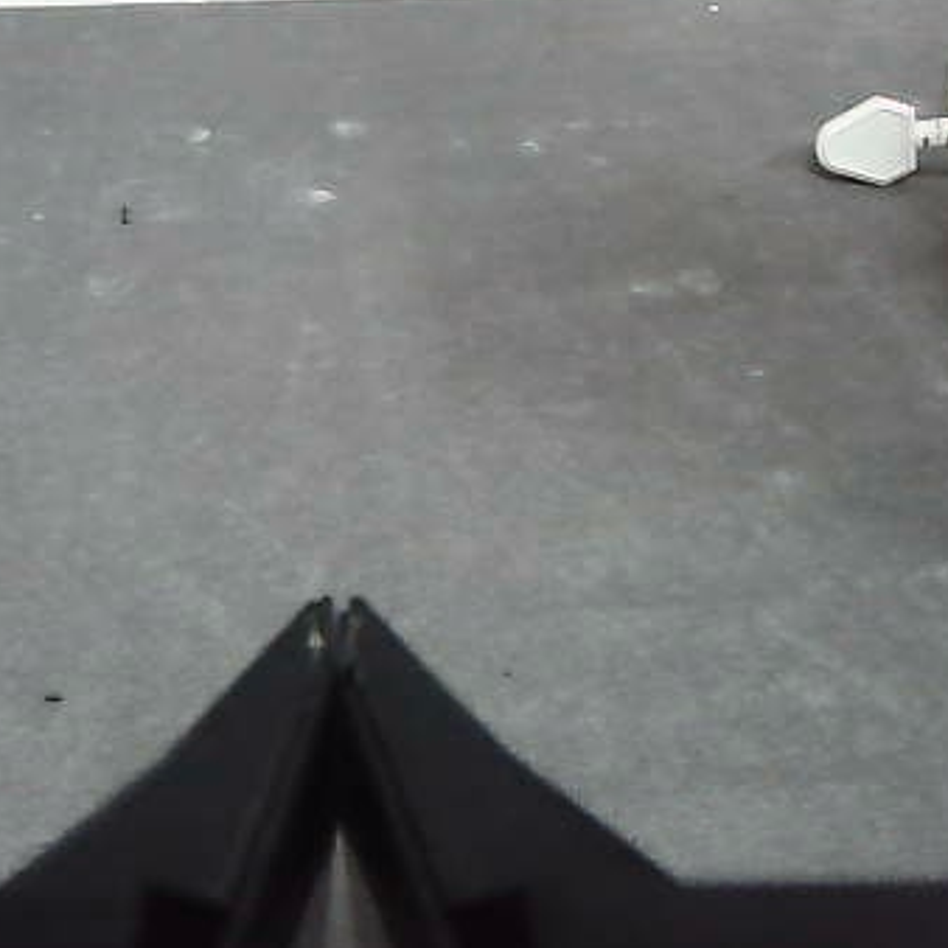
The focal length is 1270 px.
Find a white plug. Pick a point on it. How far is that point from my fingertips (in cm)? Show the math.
Where the fingertips would meet: pixel (334, 640), depth ≈ 13.3 cm
White plug: pixel (876, 136), depth ≈ 50.4 cm
Ahead = object depth - fingertip depth = 50.4 - 13.3 = 37.1 cm
Right of the fingertips ≈ 21.3 cm
Down from the fingertips ≈ -12.4 cm
Straight-line distance = sqrt(ahead^2 + right^2 + down^2) = sqrt(37.1^2 + 21.3^2 + (-12.4)^2) = 44.5 cm
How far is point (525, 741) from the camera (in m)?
0.27
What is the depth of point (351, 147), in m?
0.54
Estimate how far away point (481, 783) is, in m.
0.09
